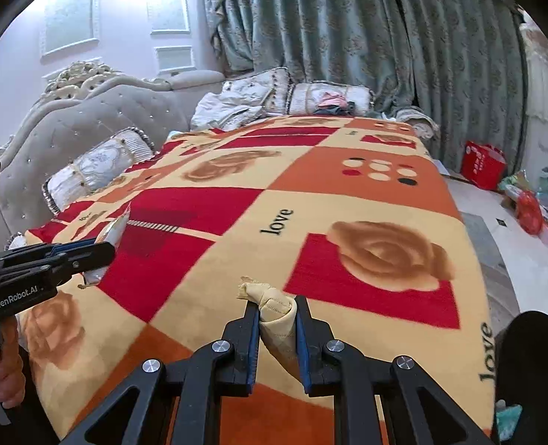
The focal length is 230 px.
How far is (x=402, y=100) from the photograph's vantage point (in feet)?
4.559

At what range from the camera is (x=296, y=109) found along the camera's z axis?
1.602m

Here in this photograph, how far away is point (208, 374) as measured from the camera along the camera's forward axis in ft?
0.195

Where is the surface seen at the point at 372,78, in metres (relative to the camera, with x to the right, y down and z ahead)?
(0.769, -1.156, 1.417)

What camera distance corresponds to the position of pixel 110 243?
14.9cm

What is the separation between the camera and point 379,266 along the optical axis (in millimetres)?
200

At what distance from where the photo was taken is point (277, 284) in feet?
0.652

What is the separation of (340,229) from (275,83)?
6.257 ft

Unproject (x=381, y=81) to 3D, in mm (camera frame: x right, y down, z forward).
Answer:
(838, -1136, 1412)

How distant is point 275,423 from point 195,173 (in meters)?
0.495

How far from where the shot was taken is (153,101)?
125.3 cm

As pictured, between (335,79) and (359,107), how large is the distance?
0.441 m

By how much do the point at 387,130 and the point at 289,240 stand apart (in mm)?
678

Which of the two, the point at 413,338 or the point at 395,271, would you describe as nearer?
the point at 413,338

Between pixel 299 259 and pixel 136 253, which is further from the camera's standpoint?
pixel 136 253

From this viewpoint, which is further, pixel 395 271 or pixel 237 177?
pixel 237 177

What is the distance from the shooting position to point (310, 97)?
1.516 metres
